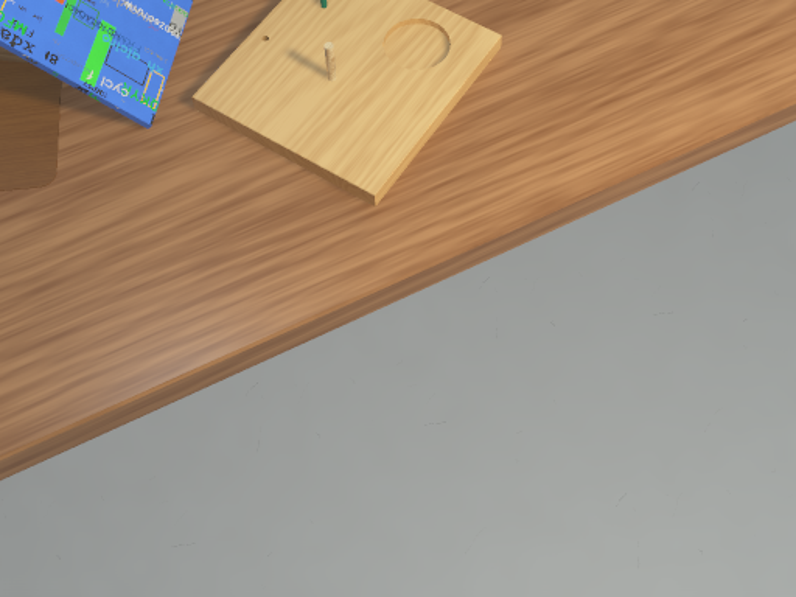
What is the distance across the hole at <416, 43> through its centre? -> 0.049 m
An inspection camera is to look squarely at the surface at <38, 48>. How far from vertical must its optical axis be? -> 41°
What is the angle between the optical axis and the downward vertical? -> 29°
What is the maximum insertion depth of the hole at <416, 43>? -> 0.006 m
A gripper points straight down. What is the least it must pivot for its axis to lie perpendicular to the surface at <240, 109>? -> 0°
